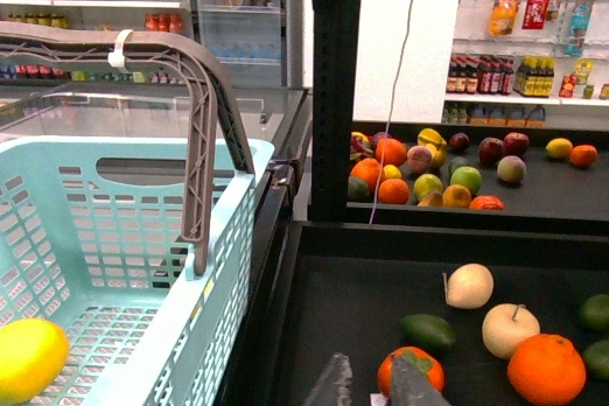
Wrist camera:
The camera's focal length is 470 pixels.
- If the pale-blue basket at [117, 302] slid sideways at a constant speed, which way, right or left, would get it out of the photo later?
- Right
- Sweeping the pale rounded fruit at [469, 287] closer to the green lime at [607, 357]: fingers go on which side of the pale rounded fruit at [469, 287], right or left, in the camera view?
- Left
- In image coordinates where x increases rightward, what sign, negative or positive, does the horizontal displacement from the green lime at [607, 357] to the lemon at [23, 357] have?
- Negative
- With x counting up from the image's left edge, would assigning the pale rounded fruit at [469, 287]'s x to the lemon at [23, 357] by mistake give an x that is too large or too small?
- Too large
- Reading the photo row by row from the bottom, which of the green lime at [607, 357] or the pale rounded fruit at [469, 287] would you reach first?
- The green lime
- To make the green lime at [607, 357] as far from the camera as the lemon at [23, 357], which way would the green lime at [607, 357] need to move, toward the camera or away from the camera?
- Toward the camera
